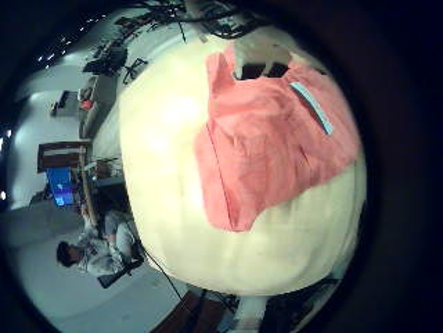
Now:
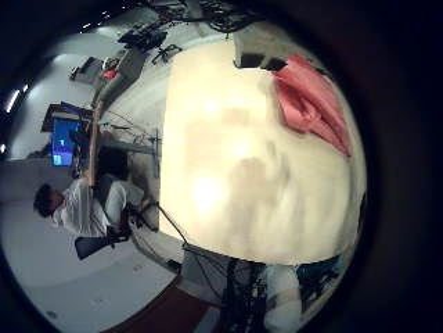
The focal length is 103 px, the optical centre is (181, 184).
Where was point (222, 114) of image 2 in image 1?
[162, 183]
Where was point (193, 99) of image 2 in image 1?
[138, 163]
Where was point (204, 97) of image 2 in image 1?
[145, 162]
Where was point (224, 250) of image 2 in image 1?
[195, 284]
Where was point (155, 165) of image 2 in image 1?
hidden
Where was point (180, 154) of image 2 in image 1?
[143, 217]
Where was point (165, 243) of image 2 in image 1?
hidden
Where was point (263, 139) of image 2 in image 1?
[201, 210]
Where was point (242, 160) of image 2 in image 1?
[186, 228]
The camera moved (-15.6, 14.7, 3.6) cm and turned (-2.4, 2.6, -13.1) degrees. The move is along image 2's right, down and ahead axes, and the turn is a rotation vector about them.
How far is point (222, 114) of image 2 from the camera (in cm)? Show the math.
Same point in image 1: (162, 183)
Lens distortion: too large to triangulate
Estimated depth ≈ 21.4 cm
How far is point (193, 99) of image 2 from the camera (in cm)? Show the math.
Same point in image 1: (138, 163)
Lens distortion: too large to triangulate
Estimated depth ≈ 24.8 cm
